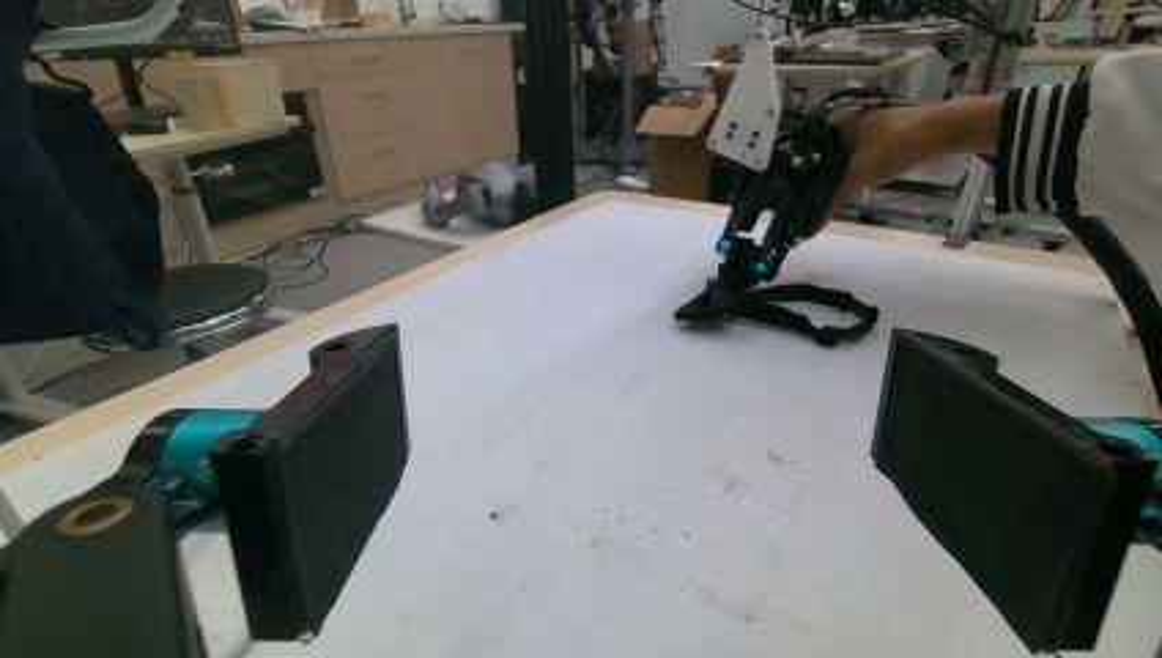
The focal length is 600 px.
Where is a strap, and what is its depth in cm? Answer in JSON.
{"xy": [760, 308], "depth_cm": 43.8}
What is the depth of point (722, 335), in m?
0.43
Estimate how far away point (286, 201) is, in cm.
272.0
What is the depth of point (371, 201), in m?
3.04
